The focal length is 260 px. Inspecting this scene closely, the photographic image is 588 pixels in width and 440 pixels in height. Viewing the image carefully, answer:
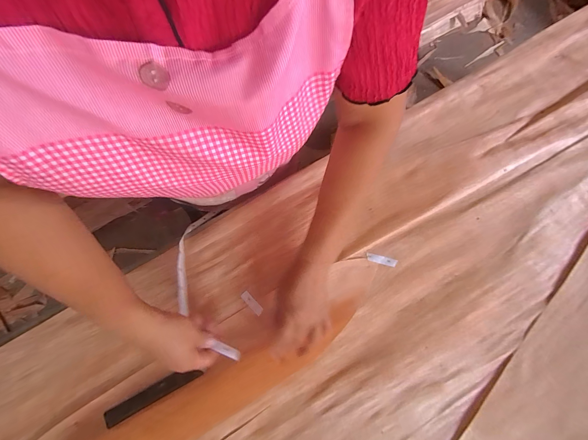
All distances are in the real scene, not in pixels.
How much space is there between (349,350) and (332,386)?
0.058 m

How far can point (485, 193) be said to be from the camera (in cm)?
47.4

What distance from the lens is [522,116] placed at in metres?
0.507

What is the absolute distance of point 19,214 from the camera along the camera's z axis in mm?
248

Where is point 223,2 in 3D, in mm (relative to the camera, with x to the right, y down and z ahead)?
(-43, -133, 159)

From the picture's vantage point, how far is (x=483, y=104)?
1.732 feet

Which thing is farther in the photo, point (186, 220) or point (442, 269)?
point (186, 220)

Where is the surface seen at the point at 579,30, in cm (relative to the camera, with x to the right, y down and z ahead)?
(63.1, -42.0, 57.3)

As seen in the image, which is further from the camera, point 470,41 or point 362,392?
point 470,41

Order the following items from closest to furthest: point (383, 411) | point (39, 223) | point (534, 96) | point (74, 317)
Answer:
point (39, 223), point (383, 411), point (74, 317), point (534, 96)

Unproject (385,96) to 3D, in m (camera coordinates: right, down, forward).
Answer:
(0.092, -0.124, 0.259)

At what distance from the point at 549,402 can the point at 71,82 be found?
0.679m

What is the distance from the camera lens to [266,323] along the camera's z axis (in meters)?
0.410

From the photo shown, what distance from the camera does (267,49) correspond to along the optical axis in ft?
0.545

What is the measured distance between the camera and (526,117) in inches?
20.09

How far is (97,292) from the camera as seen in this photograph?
27.2cm

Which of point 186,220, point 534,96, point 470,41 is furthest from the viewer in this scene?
point 470,41

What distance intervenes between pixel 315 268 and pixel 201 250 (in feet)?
0.712

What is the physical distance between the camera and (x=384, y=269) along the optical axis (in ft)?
1.432

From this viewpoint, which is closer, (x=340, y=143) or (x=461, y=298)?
(x=340, y=143)

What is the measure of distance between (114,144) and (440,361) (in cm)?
49.7

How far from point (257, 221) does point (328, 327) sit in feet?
0.715

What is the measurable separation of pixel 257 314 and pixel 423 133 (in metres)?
0.469
